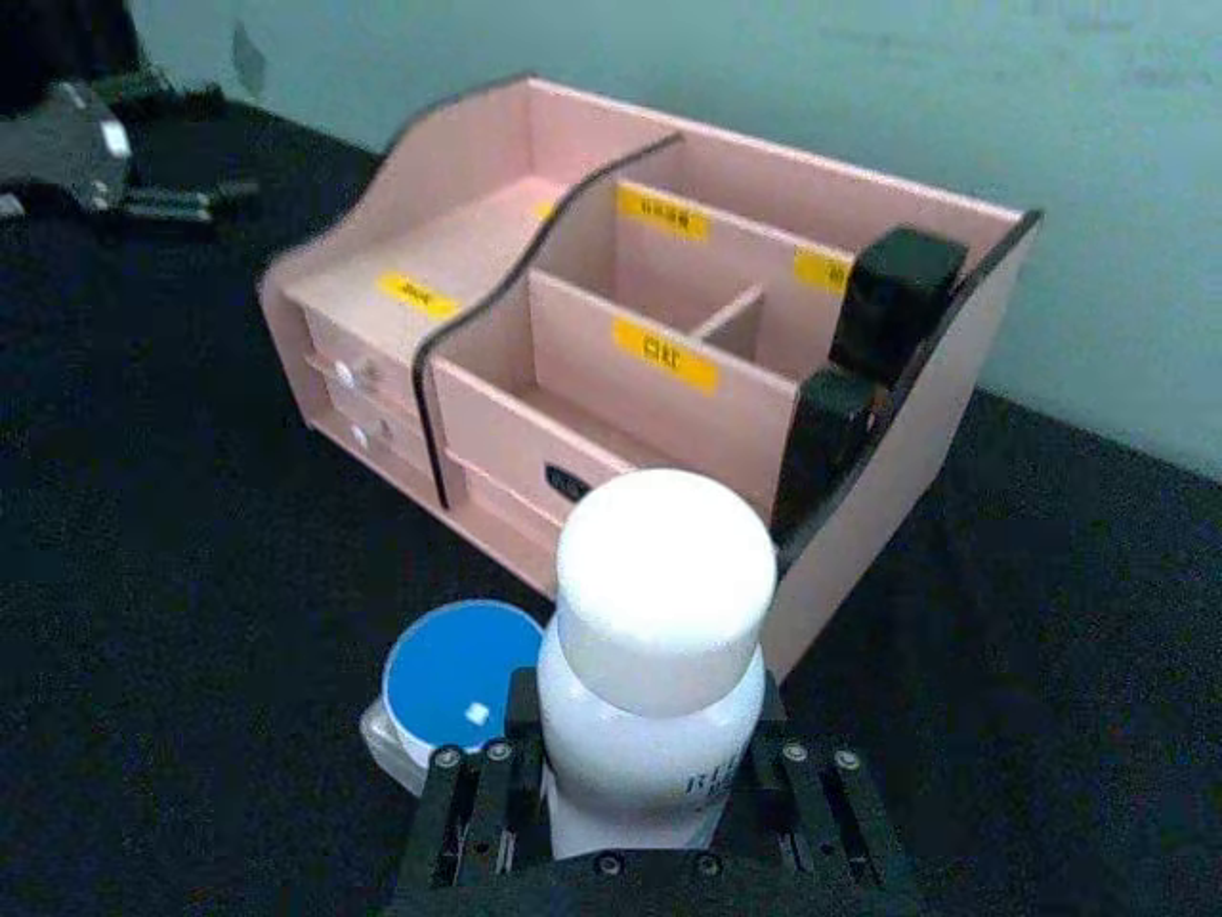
<question>Guess how far the rounded cap at (663,554) is from the lens. (in inches) Roughly is fine. Return JSON.</question>
<answer>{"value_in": 4}</answer>
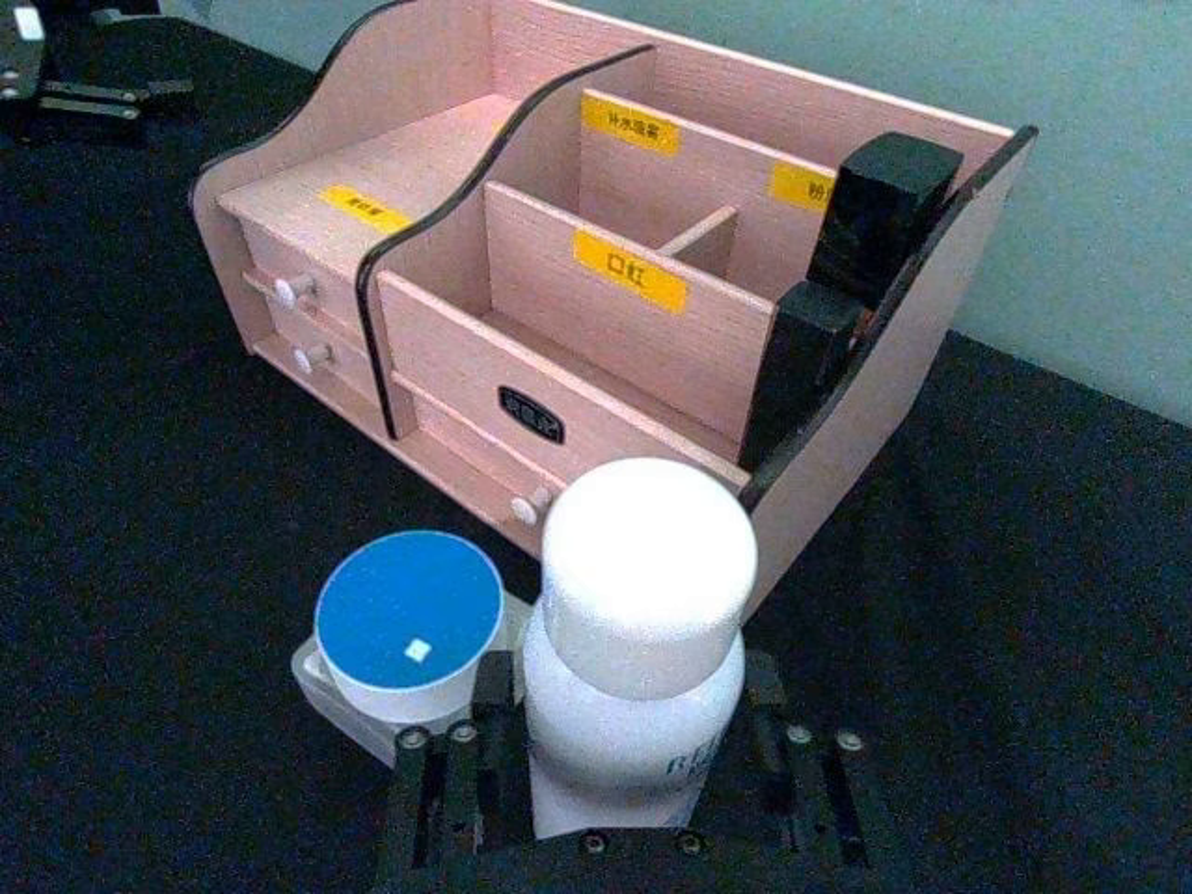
<question>Guess how far the rounded cap at (647,544) is from the lens. (in inches) Roughly is fine. Return JSON.</question>
<answer>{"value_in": 5}</answer>
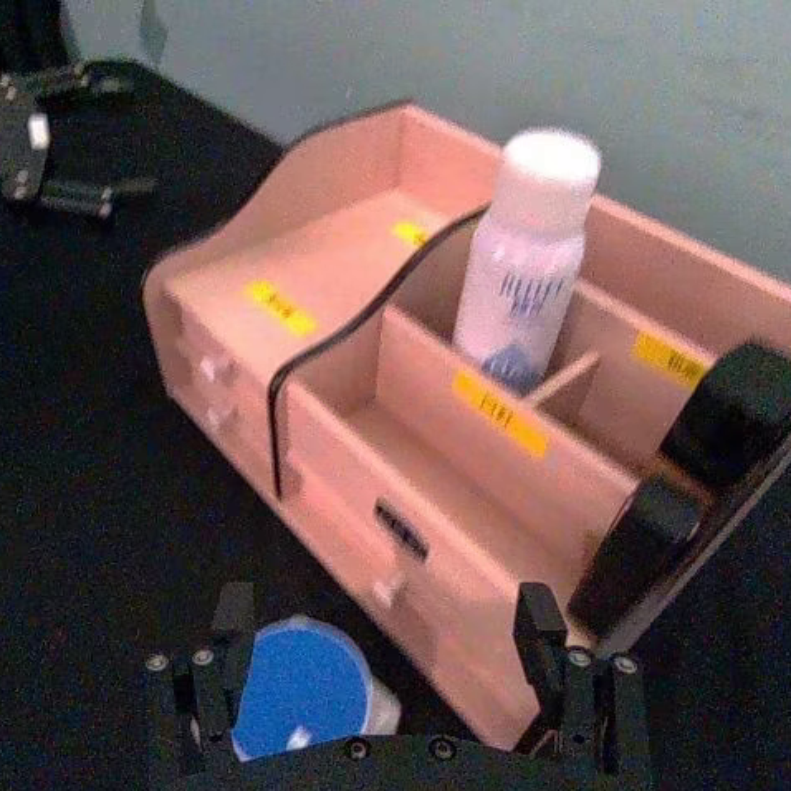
<question>Guess how far the rounded cap at (548,174) is from the lens. (in inches) Roughly is fine. Return JSON.</question>
<answer>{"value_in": 9}</answer>
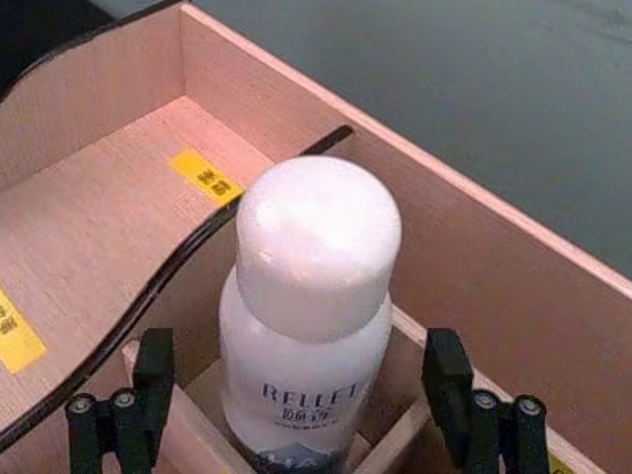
<question>Guess how far the white bottle is from the lens. (in inches) Roughly is fine. Return JSON.</question>
<answer>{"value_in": 5}</answer>
